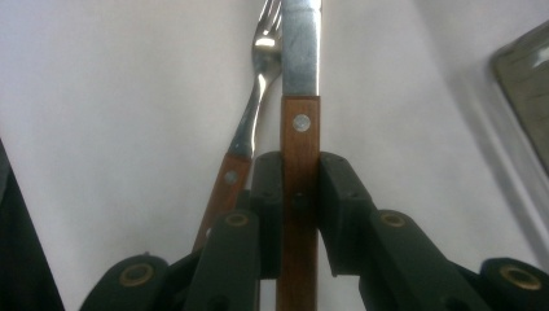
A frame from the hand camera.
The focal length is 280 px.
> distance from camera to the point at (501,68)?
0.138m
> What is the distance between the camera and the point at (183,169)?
0.140m
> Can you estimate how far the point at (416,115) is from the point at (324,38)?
0.062m
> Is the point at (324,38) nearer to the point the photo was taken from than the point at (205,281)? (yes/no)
no
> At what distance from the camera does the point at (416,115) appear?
0.144m
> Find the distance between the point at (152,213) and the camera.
0.139m
